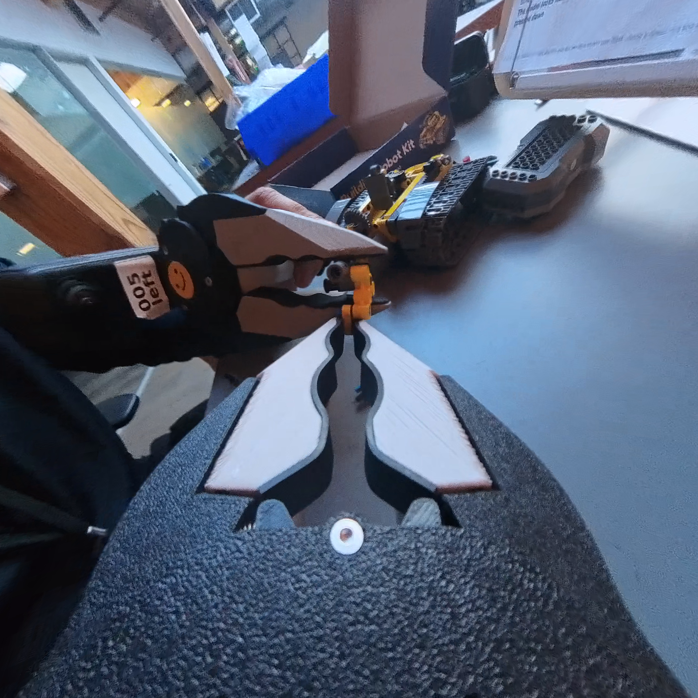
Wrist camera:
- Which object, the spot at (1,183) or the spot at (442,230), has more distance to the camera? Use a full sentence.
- Measured from the camera, the farther of the spot at (1,183) and the spot at (442,230) is the spot at (1,183).
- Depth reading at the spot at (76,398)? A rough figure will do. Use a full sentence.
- The range from the camera to the spot at (76,398) is 12 inches.
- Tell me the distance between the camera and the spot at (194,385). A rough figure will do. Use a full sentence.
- The camera's distance to the spot at (194,385) comes out to 69 inches.
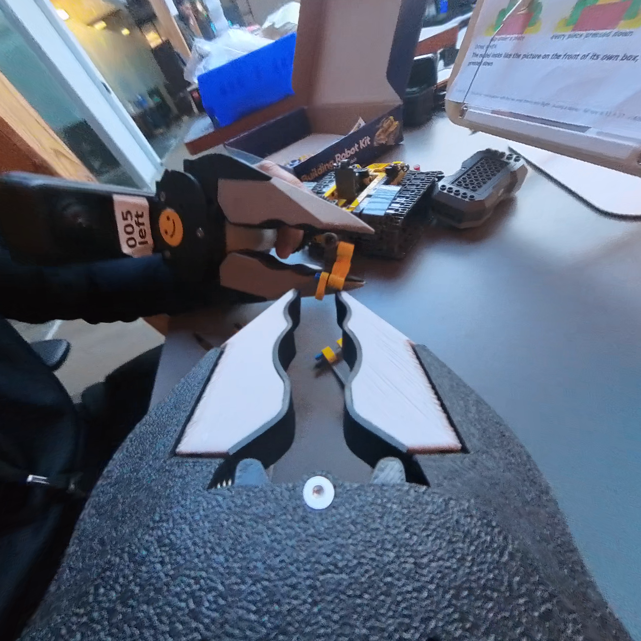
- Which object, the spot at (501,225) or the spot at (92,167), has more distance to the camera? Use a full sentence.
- Measured from the camera, the farther of the spot at (501,225) and the spot at (92,167) is the spot at (92,167).
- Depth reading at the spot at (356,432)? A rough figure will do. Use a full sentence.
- The range from the camera to the spot at (356,432) is 3 inches.
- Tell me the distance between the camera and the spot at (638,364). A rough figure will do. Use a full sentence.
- The camera's distance to the spot at (638,364) comes out to 7 inches.
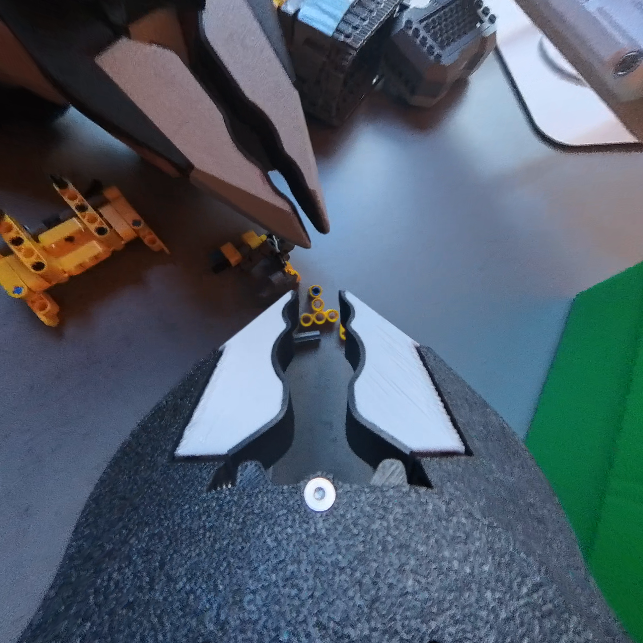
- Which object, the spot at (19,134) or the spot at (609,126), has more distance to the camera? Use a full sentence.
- Measured from the camera, the farther of the spot at (19,134) and the spot at (609,126) is the spot at (609,126).
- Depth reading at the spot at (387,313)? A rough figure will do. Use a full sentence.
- The range from the camera to the spot at (387,313) is 7 inches.
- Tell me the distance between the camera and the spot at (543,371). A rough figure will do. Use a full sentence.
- The camera's distance to the spot at (543,371) comes out to 7 inches.
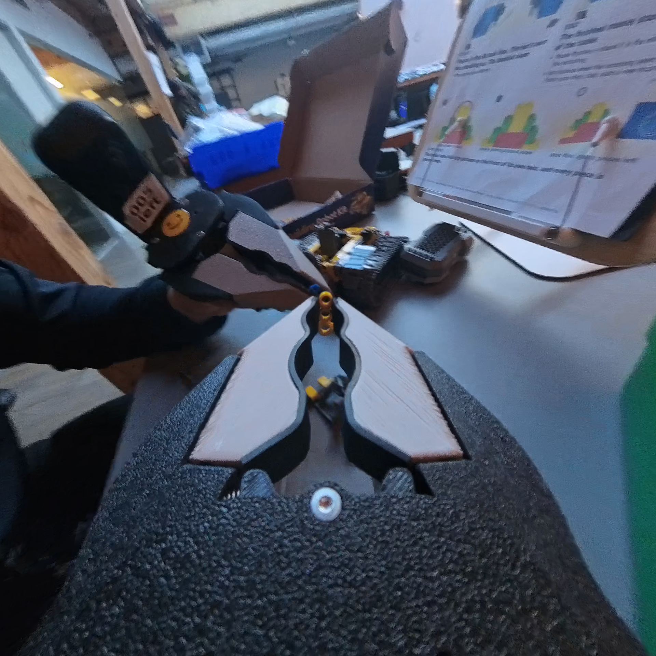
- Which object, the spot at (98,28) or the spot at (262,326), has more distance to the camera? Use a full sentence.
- Measured from the camera, the farther of the spot at (98,28) and the spot at (262,326) is the spot at (98,28).
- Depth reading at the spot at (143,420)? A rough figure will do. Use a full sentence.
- The range from the camera to the spot at (143,420) is 11 inches.
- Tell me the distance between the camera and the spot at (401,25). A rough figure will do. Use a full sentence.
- The camera's distance to the spot at (401,25) comes out to 18 inches.
